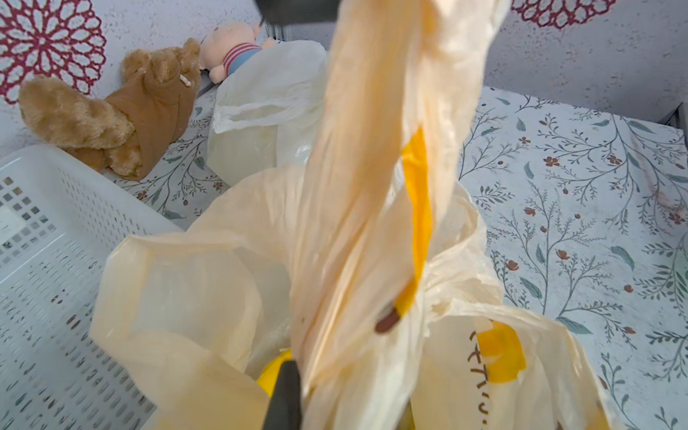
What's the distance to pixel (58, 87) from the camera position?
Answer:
Roughly 31.8 centimetres from the viewpoint.
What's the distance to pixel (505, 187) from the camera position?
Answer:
Roughly 45.4 centimetres from the viewpoint.
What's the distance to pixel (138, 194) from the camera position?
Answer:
Roughly 44.8 centimetres from the viewpoint.
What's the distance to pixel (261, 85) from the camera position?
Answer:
Roughly 35.9 centimetres from the viewpoint.
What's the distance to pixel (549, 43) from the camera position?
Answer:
Roughly 57.3 centimetres from the viewpoint.
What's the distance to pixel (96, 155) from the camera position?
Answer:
Roughly 40.2 centimetres from the viewpoint.
